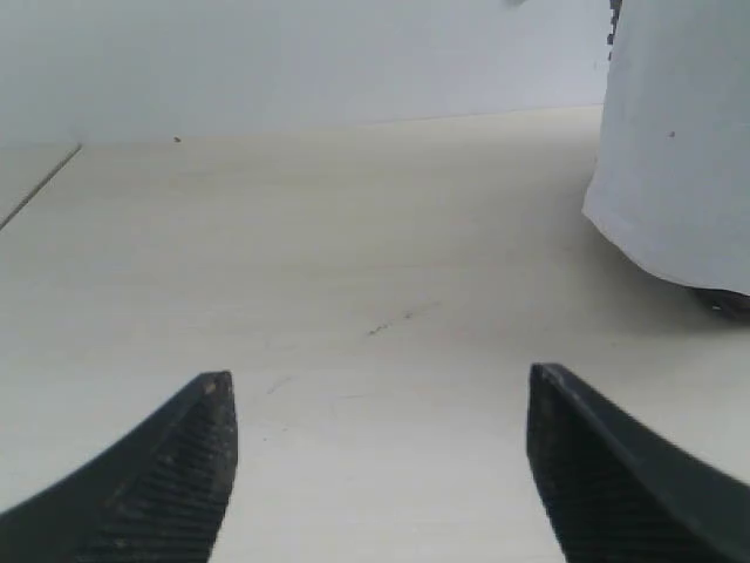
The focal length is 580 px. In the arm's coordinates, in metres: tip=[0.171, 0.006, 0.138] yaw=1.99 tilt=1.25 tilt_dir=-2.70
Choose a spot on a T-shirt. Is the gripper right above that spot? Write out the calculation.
T-shirt: pixel (686, 154)
Spot straight below the gripper: below the image
Error right in the image ≈ 0.164 m
Error up in the image ≈ 0.207 m
Image right, in the arm's axes = (cos(yaw), sin(yaw)) = (cos(1.99), sin(1.99)) = (-0.407, 0.913)
Image up, in the arm's axes = (-sin(yaw), cos(yaw)) = (-0.913, -0.407)
Move = error right × image right + error up × image up = 0.164 × (-0.407, 0.913) + 0.207 × (-0.913, -0.407) = (-0.256, 0.065) m
New position = tip + move = (0.171, 0.006) + (-0.256, 0.065) = (-0.085, 0.071) m
Distance to move = √((-0.256)² + 0.065²) = 0.264 m
Lined up (within 0.02 m)? 0.264 ≥ 0.02, so no
